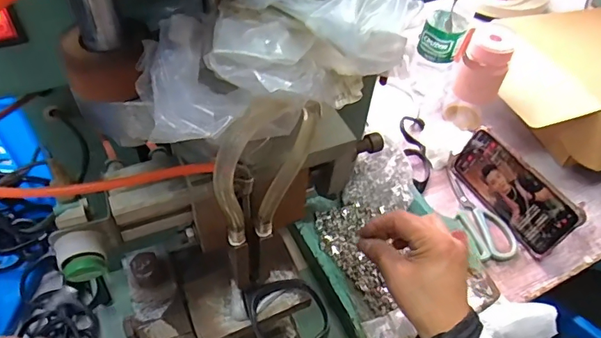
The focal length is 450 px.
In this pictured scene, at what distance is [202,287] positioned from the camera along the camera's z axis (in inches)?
11.98

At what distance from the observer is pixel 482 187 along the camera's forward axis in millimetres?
606

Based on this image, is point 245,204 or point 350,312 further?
point 350,312

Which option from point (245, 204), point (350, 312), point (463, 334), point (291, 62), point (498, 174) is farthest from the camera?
point (498, 174)

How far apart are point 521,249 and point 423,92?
0.303 meters

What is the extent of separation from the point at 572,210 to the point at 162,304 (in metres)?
0.459

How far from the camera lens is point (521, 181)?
55.5 centimetres

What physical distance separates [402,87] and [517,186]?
0.289m

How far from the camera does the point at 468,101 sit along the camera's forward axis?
68.1cm

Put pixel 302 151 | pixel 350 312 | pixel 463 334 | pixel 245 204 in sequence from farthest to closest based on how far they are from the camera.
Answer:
pixel 350 312 > pixel 463 334 > pixel 245 204 > pixel 302 151

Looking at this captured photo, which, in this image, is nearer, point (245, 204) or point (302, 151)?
point (302, 151)

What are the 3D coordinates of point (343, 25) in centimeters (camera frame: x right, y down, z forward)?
(1.3, -4.3, 13.4)

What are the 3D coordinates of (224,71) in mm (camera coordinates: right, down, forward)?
(-23, -30, 138)

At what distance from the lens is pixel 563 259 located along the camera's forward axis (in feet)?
1.824

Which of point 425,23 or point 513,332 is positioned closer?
point 513,332

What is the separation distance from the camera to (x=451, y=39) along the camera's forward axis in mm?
687

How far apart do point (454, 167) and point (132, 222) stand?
0.503 metres

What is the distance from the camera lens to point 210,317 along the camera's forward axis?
0.963 ft

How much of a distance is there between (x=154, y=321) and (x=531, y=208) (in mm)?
463

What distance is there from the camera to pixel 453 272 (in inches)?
13.76

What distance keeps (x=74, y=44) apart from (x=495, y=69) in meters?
0.598

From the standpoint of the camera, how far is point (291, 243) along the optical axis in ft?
1.633

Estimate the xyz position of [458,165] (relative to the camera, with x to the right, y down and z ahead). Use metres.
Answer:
(0.222, -0.004, 0.632)
